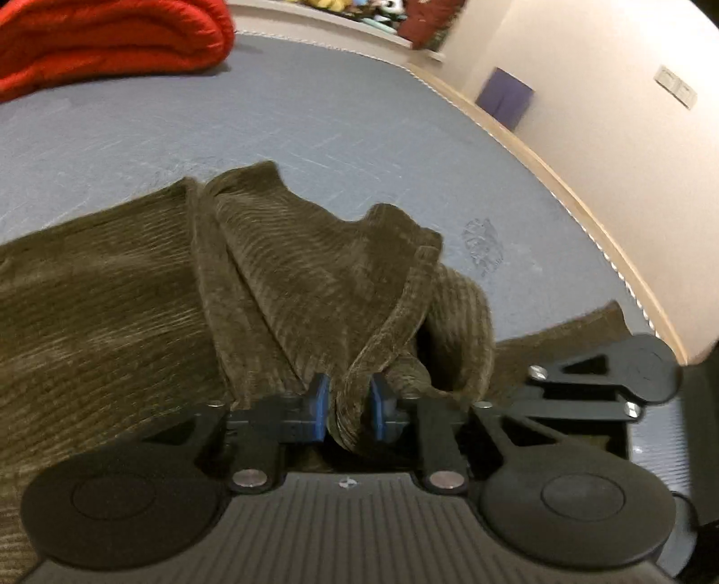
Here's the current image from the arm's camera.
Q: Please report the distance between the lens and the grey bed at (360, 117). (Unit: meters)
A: 0.604 m.
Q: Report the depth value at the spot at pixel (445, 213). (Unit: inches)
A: 18.5 in.
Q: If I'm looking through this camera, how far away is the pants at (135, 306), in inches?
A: 8.0 in.
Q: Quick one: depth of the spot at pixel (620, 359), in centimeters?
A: 12.5 cm.
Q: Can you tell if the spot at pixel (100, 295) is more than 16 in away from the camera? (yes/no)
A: No.
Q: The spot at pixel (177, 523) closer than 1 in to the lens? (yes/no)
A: No.
